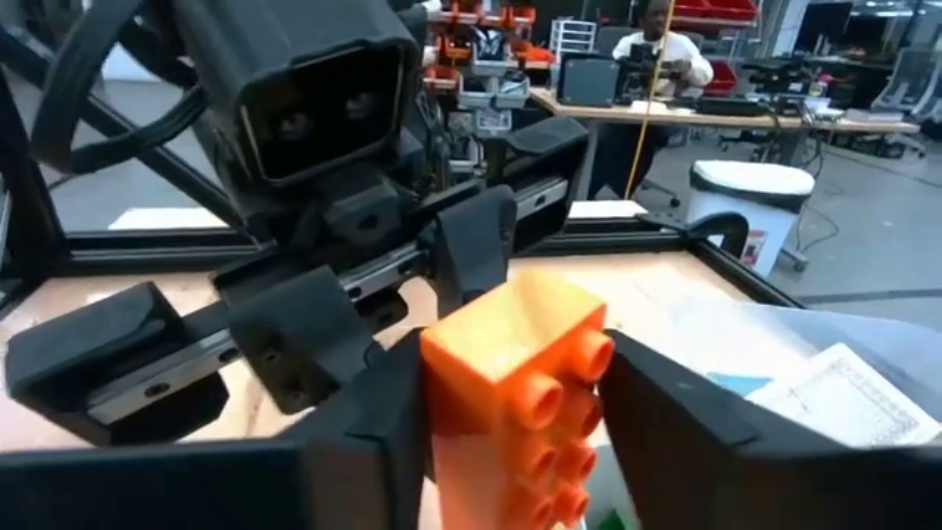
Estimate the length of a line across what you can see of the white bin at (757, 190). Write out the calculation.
Actual size ≈ 43.6 cm
Edges: (691, 175), (790, 227)
Size in the image = √((790 - 691)² + (227 - 175)²) = 112 px
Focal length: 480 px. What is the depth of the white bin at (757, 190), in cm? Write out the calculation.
Distance = focal length × actual size / size in the image = 480 × 43.6 / 112 = 186.9 cm
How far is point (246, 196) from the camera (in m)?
0.135
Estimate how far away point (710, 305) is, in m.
0.349
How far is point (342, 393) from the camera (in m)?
0.073
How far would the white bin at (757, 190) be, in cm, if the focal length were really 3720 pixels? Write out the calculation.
Distance = focal length × actual size / size in the image = 3720 × 43.6 / 112 = 1448.1 cm
